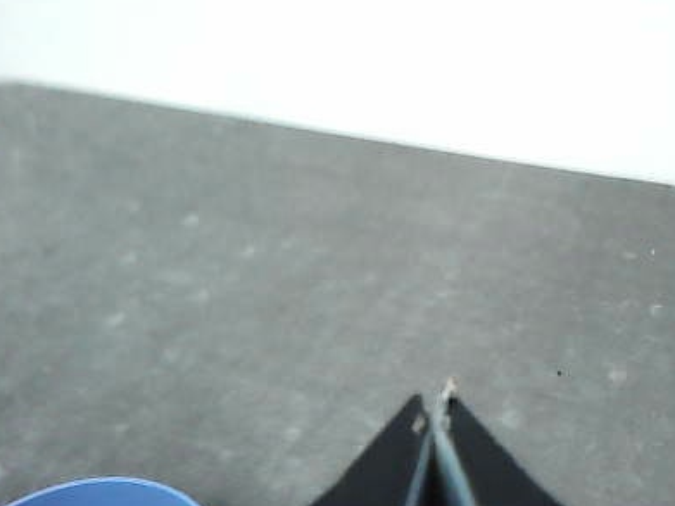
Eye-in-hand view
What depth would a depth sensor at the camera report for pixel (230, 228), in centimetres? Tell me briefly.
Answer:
Measured from the camera, pixel (230, 228) is 72.5 cm away.
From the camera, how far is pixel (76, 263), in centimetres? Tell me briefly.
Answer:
Judging by eye, pixel (76, 263) is 70.0 cm from the camera.
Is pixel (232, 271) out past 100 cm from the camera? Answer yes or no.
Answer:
no
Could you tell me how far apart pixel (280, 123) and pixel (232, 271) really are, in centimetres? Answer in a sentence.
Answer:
Measured in 3D, the distance from pixel (280, 123) to pixel (232, 271) is 27.4 cm.
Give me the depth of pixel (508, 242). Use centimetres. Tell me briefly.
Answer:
The distance from the camera to pixel (508, 242) is 67.2 cm.
